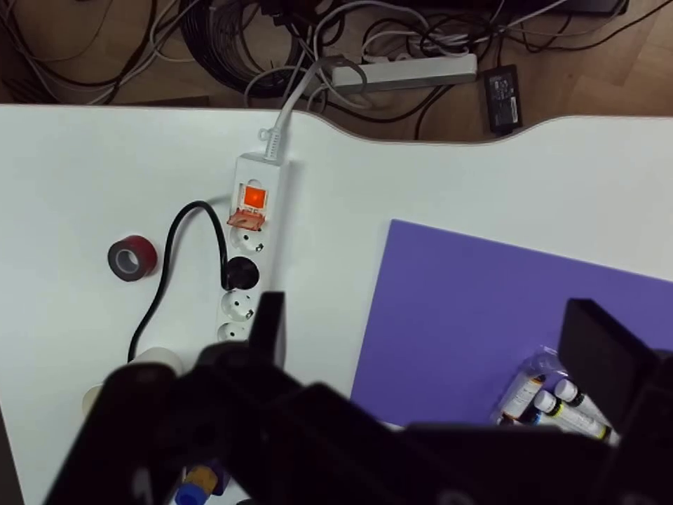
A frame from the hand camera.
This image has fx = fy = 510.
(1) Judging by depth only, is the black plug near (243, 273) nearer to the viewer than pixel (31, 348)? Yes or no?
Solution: Yes
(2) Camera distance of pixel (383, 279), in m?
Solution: The camera is 0.581 metres from pixel (383, 279).
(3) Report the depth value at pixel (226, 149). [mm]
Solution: It's roughly 566 millimetres from the lens.
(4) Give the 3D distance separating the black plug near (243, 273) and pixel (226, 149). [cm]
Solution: 13.9 centimetres or so.
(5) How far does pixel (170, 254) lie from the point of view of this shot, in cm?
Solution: Somewhere near 61.6 centimetres.
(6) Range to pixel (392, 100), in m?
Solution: Approximately 1.213 metres.
